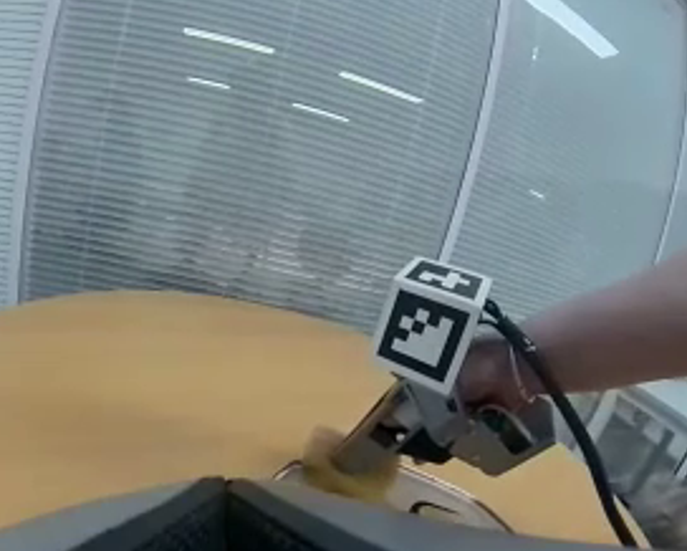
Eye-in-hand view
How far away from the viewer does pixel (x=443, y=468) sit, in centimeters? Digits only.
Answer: 46.4
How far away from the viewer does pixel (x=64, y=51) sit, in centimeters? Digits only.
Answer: 65.9
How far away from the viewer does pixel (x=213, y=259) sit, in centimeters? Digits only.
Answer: 90.2
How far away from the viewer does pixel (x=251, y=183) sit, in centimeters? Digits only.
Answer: 89.1
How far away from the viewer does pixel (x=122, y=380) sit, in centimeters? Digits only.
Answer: 40.1
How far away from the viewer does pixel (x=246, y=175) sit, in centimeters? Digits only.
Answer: 88.3
